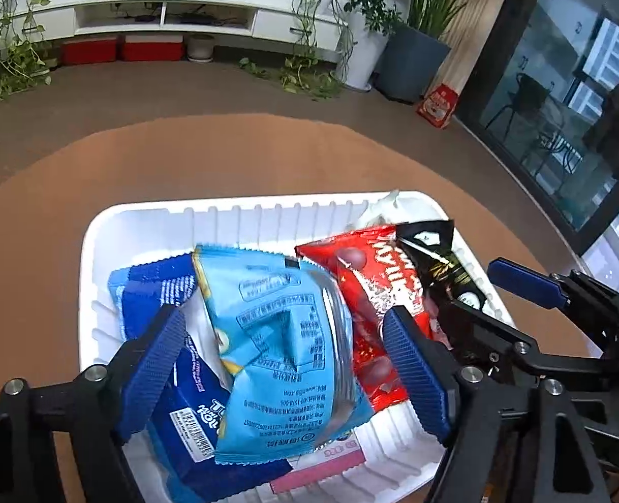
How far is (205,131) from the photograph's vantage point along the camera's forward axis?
0.844ft

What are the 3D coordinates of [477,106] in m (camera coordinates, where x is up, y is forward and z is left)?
(1.198, 2.199, -1.466)

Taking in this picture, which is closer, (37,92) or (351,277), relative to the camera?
(351,277)

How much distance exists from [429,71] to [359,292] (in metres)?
2.19

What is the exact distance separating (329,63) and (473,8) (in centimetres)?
117.4

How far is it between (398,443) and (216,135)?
0.883ft

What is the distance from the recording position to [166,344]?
0.292 ft

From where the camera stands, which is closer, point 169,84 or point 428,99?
point 169,84

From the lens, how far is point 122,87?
118.9 centimetres

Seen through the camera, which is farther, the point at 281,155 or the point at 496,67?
the point at 496,67

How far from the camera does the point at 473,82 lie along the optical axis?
2106 mm

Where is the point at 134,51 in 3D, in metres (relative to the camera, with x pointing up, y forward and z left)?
(1.136, 1.321, 0.995)

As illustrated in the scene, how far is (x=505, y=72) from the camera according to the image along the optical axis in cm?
187.6

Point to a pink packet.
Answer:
(318,466)

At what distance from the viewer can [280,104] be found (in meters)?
1.44

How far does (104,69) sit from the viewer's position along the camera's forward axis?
50.03 inches

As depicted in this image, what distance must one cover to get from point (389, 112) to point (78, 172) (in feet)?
6.58

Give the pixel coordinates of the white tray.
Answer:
[237,214]

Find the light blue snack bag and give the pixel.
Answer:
(280, 354)

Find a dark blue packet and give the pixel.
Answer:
(191, 430)

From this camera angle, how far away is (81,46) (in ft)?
3.76
